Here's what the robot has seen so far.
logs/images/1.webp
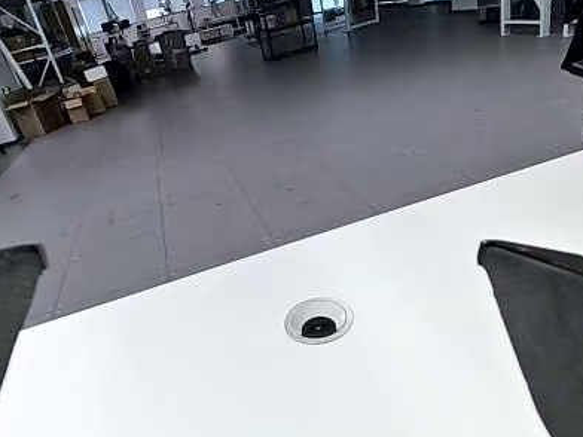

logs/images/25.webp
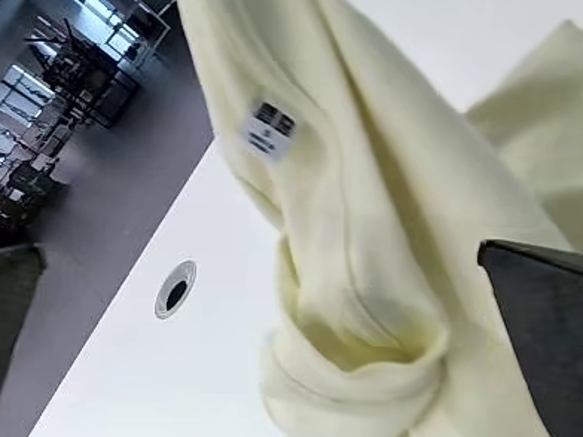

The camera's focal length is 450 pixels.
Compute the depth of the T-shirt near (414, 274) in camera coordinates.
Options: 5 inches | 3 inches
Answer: 5 inches
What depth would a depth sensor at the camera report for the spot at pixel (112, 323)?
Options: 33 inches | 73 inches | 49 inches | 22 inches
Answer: 22 inches
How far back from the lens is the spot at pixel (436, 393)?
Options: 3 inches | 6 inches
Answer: 6 inches
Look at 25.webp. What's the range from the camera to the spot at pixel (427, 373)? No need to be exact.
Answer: 5 inches.
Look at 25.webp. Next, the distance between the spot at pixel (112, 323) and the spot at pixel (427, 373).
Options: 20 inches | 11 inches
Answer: 20 inches
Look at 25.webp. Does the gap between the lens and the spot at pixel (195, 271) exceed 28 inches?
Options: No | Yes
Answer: No
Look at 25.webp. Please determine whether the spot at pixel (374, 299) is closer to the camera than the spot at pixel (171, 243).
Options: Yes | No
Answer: Yes
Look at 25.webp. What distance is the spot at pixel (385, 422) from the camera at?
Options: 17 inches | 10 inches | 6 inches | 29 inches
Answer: 6 inches
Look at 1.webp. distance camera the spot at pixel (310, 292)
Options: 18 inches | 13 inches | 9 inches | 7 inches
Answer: 18 inches
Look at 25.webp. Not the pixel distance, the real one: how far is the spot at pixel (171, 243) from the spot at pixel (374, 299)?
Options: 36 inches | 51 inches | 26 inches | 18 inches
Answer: 18 inches
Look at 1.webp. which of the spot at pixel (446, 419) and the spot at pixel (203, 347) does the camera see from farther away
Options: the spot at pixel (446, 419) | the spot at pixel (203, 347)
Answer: the spot at pixel (203, 347)
